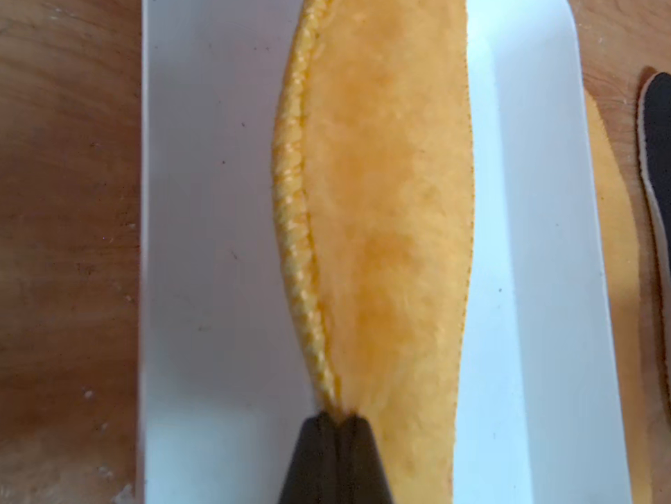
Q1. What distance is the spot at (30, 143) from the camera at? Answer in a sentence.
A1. The spot at (30, 143) appears at a camera distance of 12.4 cm.

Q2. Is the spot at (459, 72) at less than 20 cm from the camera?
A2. yes

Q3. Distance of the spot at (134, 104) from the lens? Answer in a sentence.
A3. The distance between the lens and the spot at (134, 104) is 13.8 cm.

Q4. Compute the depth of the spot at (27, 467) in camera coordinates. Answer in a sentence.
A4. The depth at the spot at (27, 467) is 12.6 cm.

